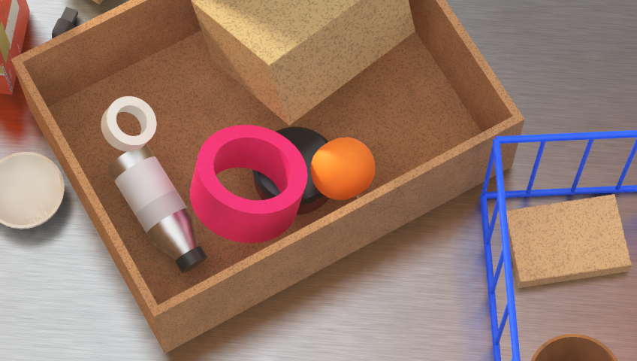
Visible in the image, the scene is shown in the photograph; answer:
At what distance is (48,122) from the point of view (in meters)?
1.680

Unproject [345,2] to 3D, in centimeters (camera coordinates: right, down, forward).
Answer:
(2.5, -17.0, 167.8)

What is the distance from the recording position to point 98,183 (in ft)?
5.850

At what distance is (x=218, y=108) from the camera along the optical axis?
1.813 meters

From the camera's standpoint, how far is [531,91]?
1824 millimetres

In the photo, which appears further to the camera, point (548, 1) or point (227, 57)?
point (548, 1)

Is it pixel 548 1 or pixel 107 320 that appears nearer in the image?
pixel 107 320

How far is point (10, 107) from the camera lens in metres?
1.818

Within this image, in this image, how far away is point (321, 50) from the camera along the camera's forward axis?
1682 mm

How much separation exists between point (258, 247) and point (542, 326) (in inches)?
11.51

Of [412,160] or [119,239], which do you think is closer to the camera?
[119,239]

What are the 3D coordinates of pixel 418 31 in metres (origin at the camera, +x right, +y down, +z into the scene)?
(0.105, -0.156, 1.834)

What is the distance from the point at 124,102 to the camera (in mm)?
1720

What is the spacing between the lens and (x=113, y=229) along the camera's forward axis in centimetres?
164.0

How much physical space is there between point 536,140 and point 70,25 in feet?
1.698

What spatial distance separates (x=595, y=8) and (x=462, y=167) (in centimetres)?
27.3

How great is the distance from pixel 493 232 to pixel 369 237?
12.8 cm

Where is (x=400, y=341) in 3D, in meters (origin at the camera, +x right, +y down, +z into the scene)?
(0.081, 0.158, 1.724)

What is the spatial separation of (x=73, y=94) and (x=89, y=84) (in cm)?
1.9

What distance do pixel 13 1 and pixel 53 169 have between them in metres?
0.175

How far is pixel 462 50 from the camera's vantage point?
5.669 feet
